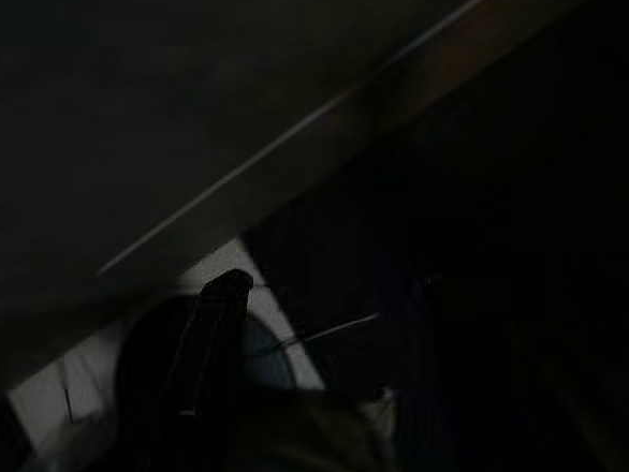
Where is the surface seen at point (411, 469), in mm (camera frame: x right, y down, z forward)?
(149, 359, 670)

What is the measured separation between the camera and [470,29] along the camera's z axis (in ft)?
1.302

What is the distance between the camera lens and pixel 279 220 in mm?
705

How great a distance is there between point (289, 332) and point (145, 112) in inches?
21.17

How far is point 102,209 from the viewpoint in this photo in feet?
0.962

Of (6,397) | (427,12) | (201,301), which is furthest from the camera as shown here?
(6,397)

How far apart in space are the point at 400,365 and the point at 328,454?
170 mm

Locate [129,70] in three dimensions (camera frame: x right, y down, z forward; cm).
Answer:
(-7.9, -7.0, 18.2)

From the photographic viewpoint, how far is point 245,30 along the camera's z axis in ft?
0.669

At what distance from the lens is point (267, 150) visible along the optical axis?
37.2 centimetres

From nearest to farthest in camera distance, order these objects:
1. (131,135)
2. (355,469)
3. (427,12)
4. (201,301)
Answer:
(201,301) → (131,135) → (427,12) → (355,469)

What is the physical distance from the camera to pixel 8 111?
6.46 inches

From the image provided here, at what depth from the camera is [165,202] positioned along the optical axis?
1.139ft

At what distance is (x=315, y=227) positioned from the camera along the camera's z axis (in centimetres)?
69.6

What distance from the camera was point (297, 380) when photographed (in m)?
0.699

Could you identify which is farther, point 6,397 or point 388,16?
point 6,397

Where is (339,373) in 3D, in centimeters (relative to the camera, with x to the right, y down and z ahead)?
(3.9, 21.8, 68.9)

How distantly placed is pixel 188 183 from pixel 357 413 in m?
0.483

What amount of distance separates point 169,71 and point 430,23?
221 mm

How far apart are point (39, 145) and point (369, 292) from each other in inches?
21.55

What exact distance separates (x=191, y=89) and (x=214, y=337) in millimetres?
173

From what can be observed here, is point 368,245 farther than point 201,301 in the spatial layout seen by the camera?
Yes

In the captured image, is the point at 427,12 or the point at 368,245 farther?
the point at 368,245
